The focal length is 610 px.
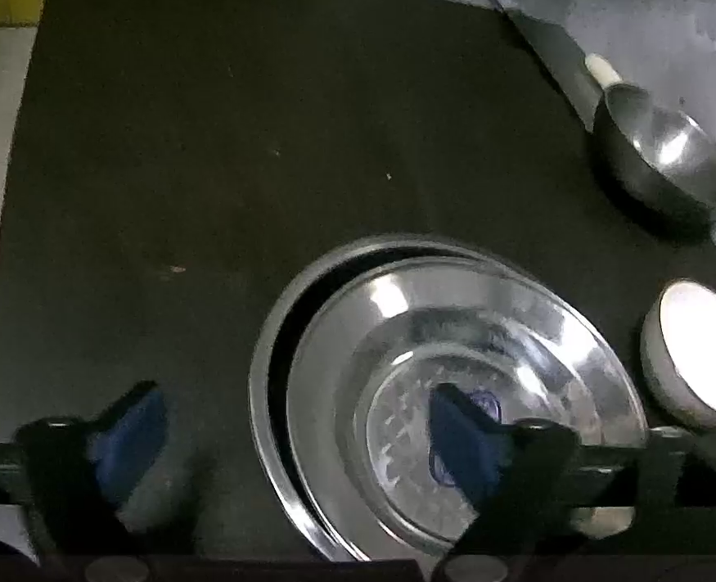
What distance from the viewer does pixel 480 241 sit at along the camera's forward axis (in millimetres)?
349

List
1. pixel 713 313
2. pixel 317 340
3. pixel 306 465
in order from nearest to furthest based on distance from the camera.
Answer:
pixel 306 465
pixel 317 340
pixel 713 313

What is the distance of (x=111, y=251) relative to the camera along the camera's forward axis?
0.27 metres

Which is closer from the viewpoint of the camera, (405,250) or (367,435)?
(367,435)

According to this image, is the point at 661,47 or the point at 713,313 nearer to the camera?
the point at 713,313

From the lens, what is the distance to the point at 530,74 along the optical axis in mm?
489

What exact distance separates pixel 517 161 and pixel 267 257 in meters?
0.20

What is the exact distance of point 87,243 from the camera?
0.27 m

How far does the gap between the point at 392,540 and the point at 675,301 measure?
212 mm

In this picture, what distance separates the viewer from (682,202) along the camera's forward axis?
366 millimetres

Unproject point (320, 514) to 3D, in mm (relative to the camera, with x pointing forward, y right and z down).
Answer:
(201, -12, 77)

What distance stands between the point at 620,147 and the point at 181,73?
0.29 metres

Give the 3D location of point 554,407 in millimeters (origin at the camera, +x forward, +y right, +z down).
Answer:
(277, 94, 56)

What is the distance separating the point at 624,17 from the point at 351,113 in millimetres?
309

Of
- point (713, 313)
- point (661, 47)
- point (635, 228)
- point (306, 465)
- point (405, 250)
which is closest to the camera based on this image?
point (306, 465)

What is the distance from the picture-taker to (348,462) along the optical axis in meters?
0.23

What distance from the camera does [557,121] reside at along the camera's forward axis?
0.46 meters

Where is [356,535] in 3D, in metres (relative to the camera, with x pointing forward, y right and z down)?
(0.203, 0.001, 0.086)

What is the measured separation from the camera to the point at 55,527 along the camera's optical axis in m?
0.07

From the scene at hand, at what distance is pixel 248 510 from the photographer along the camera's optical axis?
0.22 meters

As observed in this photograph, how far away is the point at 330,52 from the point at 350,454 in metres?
0.30

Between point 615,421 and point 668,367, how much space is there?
5.3 cm

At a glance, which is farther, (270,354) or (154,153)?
(154,153)
